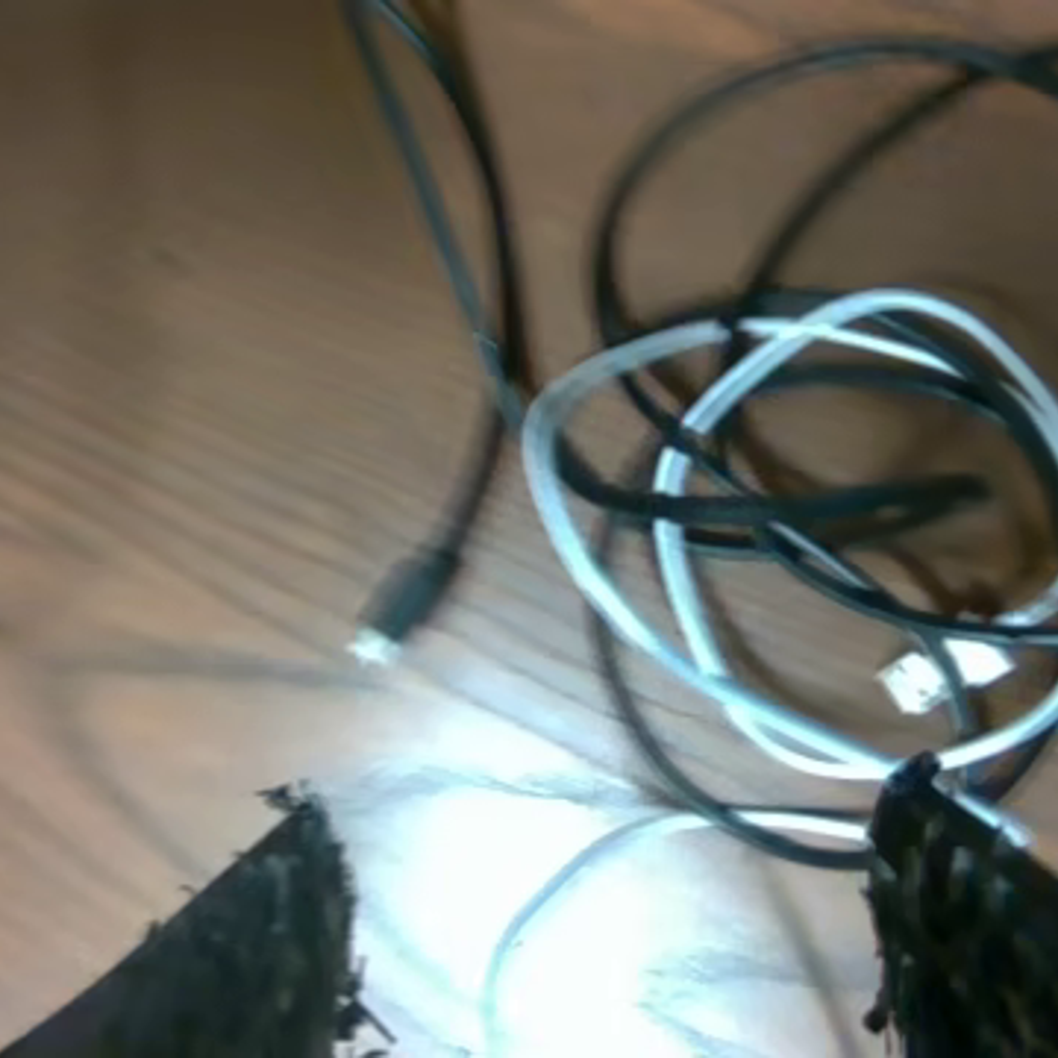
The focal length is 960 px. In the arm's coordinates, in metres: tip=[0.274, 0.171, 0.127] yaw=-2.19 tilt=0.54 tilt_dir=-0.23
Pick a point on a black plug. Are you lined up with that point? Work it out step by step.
Black plug: at (409, 592)
Going straight down, the gripper lands at: (710, 708)
Gap right in the picture ≈ -0.078 m
Gap up in the picture ≈ 0.027 m
Picture right, in the arm's axes = (cos(yaw), sin(yaw)) = (cos(-2.19), sin(-2.19)) = (-0.580, -0.814)
Picture up, in the arm's axes = (-sin(yaw), cos(yaw)) = (0.814, -0.580)
Move = gap right × picture right + gap up × picture up = -0.078 × (-0.580, -0.814) + 0.027 × (0.814, -0.580) = (0.067, 0.048) m
New position = tip + move = (0.274, 0.171) + (0.067, 0.048) = (0.341, 0.219) m
Length of the move = √(0.067² + 0.048²) = 0.082 m
Lined up (within 0.02 m)? 0.082 ≥ 0.02, so no
